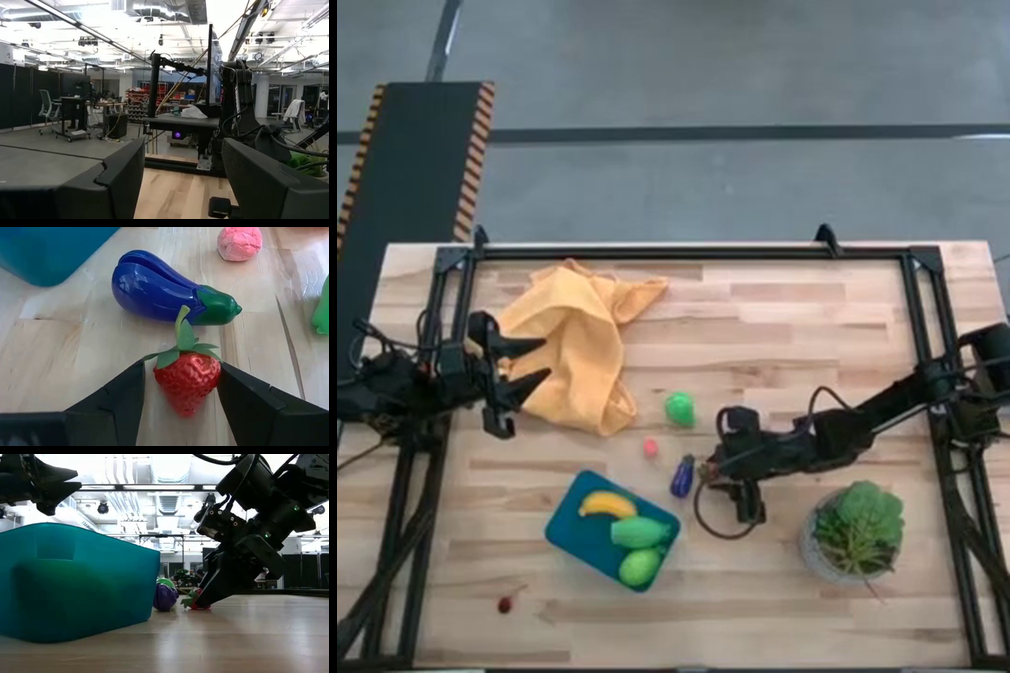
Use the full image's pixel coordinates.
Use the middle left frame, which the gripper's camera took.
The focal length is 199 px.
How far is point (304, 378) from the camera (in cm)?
11.5
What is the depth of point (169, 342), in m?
0.123
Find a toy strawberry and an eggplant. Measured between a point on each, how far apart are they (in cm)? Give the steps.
Toy strawberry: pixel (187, 381), depth ≈ 8.9 cm
Eggplant: pixel (162, 288), depth ≈ 10.7 cm
Difference across the image ≈ 4.7 cm
Depth difference = 10.7 - 8.9 = 1.8 cm
Total distance = sqrt(difference across the image^2 + depth difference^2) = sqrt(4.7^2 + 1.8^2) = 5.0 cm
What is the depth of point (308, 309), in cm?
13.7
